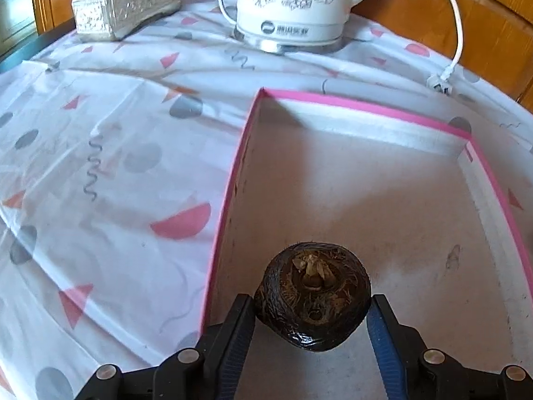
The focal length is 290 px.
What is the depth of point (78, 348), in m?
0.101
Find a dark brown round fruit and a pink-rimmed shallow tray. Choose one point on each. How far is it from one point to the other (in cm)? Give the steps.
Dark brown round fruit: pixel (313, 295), depth ≈ 10.2 cm
Pink-rimmed shallow tray: pixel (399, 187), depth ≈ 20.0 cm
Offset in the image plane ≈ 8.2 cm
Depth offset = 20.0 - 10.2 = 9.8 cm
Total distance = sqrt(offset in the image plane^2 + depth offset^2) = sqrt(8.2^2 + 9.8^2) = 12.8 cm
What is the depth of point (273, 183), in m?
0.180
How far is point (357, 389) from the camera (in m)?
0.121
